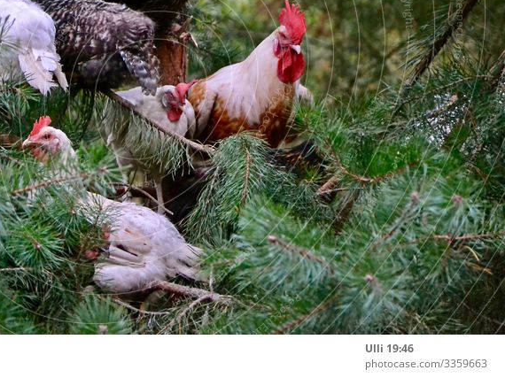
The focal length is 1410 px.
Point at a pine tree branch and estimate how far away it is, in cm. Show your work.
Pixel: (160, 127)
Edges: (104, 92), (211, 155)
Size in the image = √((211 - 104)² + (155 - 92)²) = 124 px
Actual size ≈ 32.2 cm
Distance = focal length · actual size / size in the image = 1410 · 32.2 / 124 = 366.1 cm
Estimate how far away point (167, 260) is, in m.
3.49
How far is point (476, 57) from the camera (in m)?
3.26
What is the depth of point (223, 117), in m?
4.01
